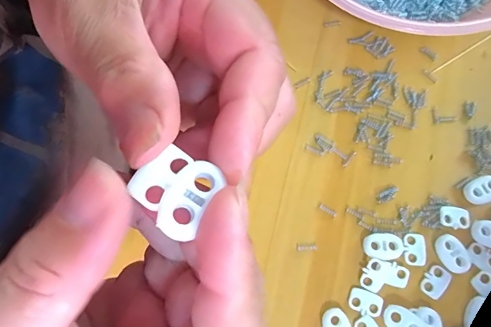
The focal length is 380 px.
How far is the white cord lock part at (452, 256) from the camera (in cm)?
22.3
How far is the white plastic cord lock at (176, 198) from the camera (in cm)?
10.0
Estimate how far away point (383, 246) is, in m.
0.223
